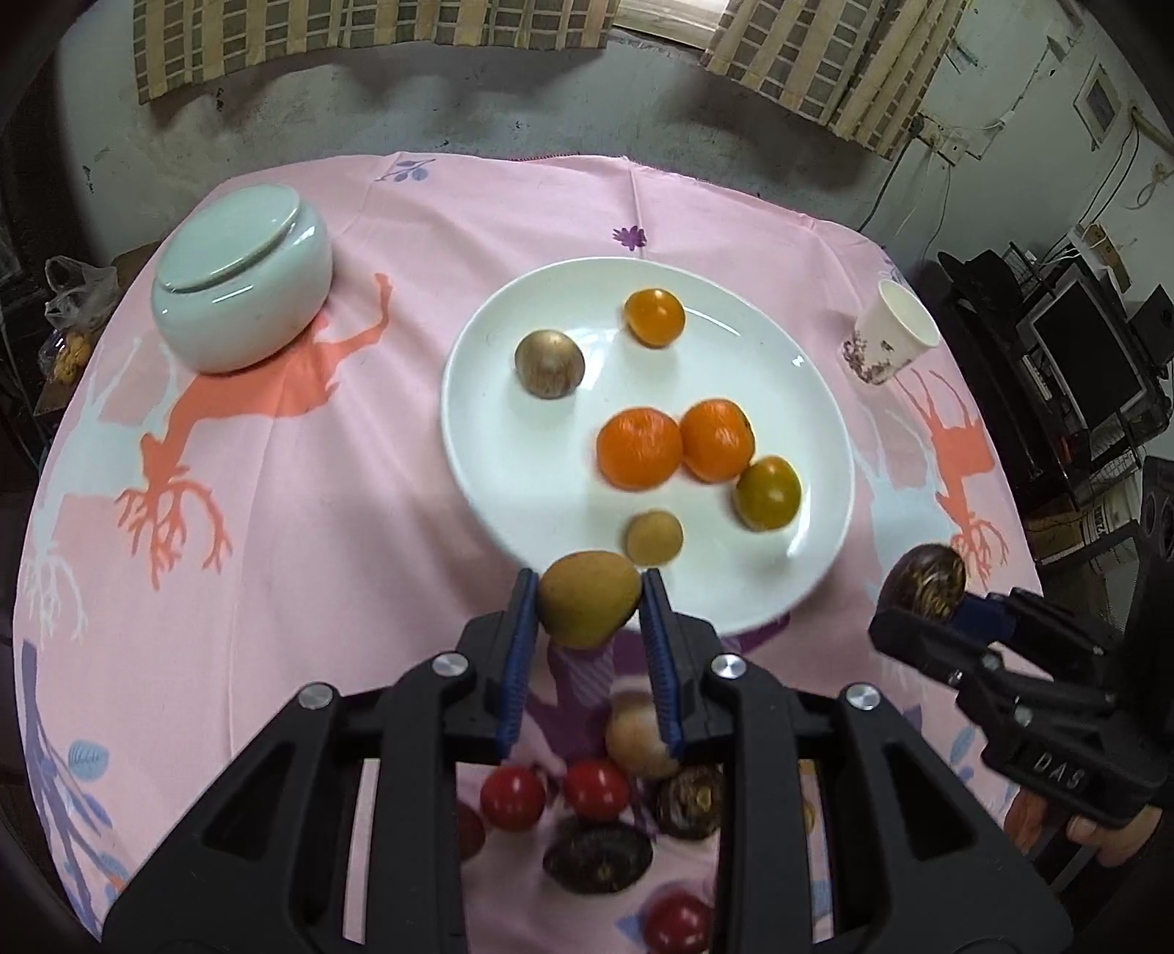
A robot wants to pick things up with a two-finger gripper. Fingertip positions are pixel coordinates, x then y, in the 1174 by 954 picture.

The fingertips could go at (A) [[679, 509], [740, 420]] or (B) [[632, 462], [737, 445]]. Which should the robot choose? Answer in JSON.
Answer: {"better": "A", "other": "finger_hits_object"}

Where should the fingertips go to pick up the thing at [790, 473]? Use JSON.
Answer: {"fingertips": [[677, 400], [699, 511]]}

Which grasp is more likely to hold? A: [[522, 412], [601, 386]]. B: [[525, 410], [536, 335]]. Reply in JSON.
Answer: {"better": "B", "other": "slips"}

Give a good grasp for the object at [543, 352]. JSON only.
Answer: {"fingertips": [[497, 360], [599, 385]]}

